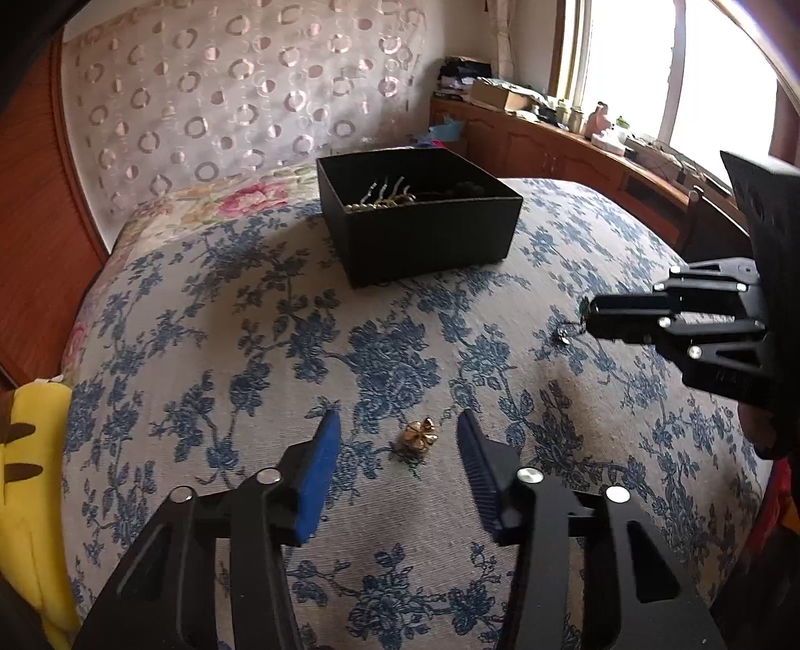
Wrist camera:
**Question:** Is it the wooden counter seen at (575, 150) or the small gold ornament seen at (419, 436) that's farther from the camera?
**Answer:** the wooden counter

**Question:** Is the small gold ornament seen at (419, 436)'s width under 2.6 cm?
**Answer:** yes

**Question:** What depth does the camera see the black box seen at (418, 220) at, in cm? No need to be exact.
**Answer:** 18 cm

